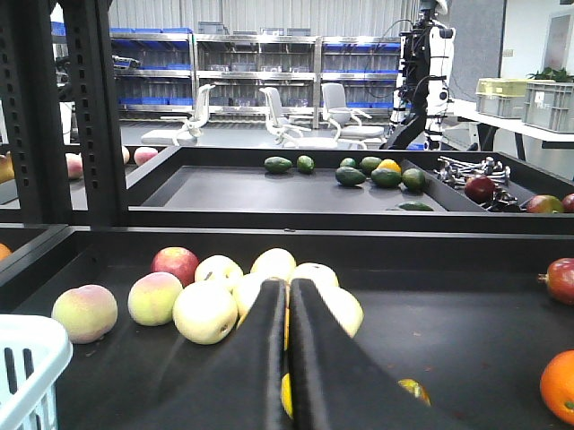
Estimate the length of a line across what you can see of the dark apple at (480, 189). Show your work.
Actual span ≈ 7.3 cm
Opposite edges: (468, 180), (491, 197)
Span in pixels = sqrt((491 - 468)^2 + (197 - 180)^2) = 29 px
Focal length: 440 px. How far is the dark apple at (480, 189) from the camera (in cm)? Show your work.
Depth = focal length * actual span / span in pixels = 440 * 7.3 / 29 = 110.8 cm
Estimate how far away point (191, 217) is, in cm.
89.8
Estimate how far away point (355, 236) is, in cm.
80.1
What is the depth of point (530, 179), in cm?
134.4
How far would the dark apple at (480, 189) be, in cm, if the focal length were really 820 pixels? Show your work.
Depth = focal length * actual span / span in pixels = 820 * 7.3 / 29 = 206.4 cm
